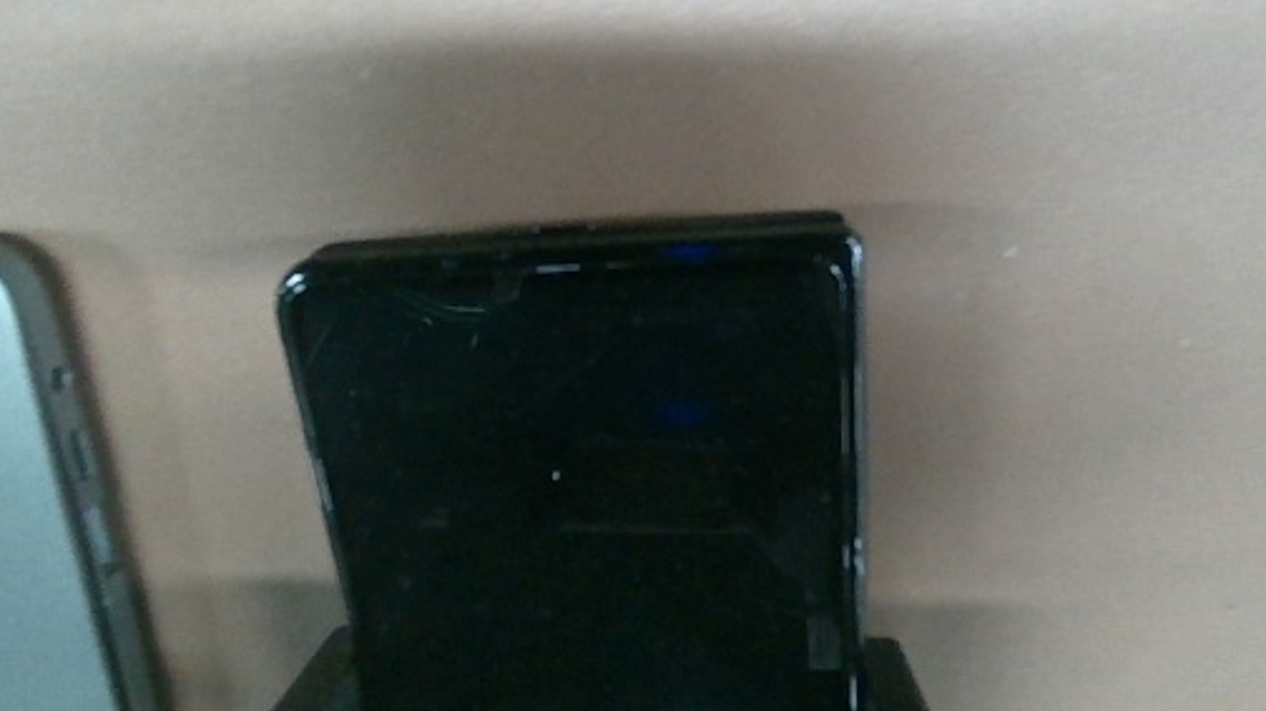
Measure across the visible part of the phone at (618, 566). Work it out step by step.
True size ≈ 7.0 cm
Endpoints: (341, 573), (861, 561)
Size in the image = √((861 − 341)² + (573 − 561)²) = 520 px
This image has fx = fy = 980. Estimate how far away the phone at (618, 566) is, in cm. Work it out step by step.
Distance = focal length × true size ÷ size in the image = 980 × 7.0 ÷ 520 = 13.2 cm
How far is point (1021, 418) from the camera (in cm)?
14.0
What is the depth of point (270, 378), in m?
0.143
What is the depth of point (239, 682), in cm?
15.8
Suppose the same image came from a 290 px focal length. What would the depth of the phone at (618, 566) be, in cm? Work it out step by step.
Distance = focal length × true size ÷ size in the image = 290 × 7.0 ÷ 520 = 3.9 cm
